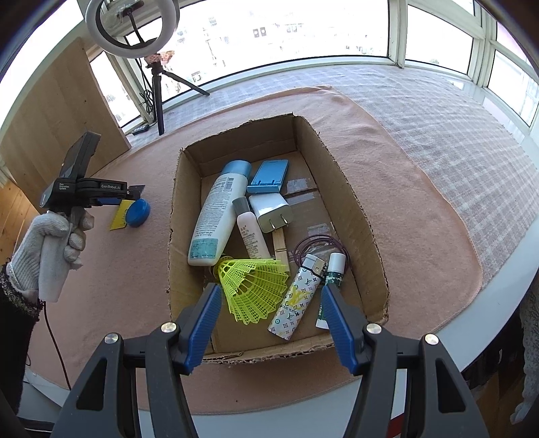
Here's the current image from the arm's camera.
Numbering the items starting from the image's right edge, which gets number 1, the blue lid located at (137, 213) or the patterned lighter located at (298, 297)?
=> The patterned lighter
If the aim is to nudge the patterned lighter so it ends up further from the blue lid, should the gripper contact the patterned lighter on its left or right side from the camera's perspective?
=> Left
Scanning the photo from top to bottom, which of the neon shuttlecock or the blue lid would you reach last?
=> The neon shuttlecock
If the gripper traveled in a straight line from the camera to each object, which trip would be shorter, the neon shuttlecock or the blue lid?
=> The neon shuttlecock
